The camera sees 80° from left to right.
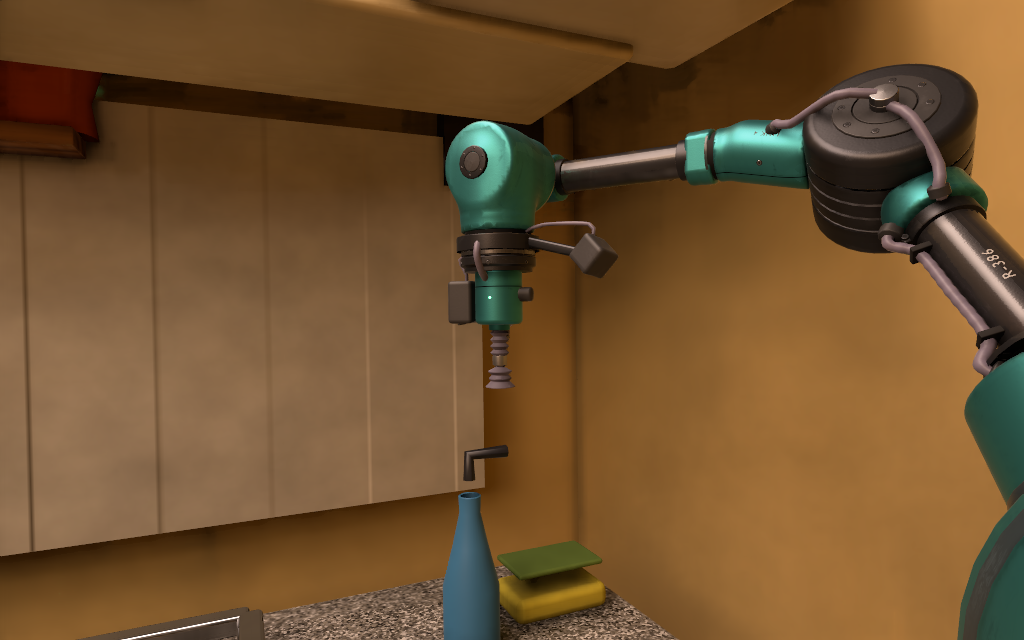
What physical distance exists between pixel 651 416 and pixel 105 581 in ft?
3.568

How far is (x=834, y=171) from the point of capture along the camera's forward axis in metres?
0.373

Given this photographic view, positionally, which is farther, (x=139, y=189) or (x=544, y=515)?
(x=544, y=515)

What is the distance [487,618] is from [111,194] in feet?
2.989

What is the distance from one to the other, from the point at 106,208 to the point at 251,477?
0.527 meters

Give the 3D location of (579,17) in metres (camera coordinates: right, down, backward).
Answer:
(0.088, -0.396, -0.800)

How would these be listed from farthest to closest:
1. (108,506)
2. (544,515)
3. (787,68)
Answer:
(544,515), (108,506), (787,68)

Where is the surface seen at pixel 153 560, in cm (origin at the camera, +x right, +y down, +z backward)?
(-68.2, 45.8, -116.3)

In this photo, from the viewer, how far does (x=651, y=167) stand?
0.489 meters

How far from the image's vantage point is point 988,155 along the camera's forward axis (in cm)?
68.9

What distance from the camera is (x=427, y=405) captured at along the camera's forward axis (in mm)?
1258

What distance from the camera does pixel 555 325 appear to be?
1.515m

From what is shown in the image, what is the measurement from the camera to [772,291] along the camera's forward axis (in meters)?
0.971

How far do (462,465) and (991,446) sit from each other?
1.098 metres

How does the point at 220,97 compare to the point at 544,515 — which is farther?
the point at 544,515

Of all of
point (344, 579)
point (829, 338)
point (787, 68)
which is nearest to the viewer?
point (829, 338)

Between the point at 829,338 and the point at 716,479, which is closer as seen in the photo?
the point at 829,338

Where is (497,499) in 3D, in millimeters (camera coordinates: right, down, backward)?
(-35, 427, -1454)

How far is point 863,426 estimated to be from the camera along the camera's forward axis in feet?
2.737

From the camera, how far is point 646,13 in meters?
0.792

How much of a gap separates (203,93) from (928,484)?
53.66 inches

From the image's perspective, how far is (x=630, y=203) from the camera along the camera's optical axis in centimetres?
131.5

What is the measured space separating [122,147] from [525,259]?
2.943 ft
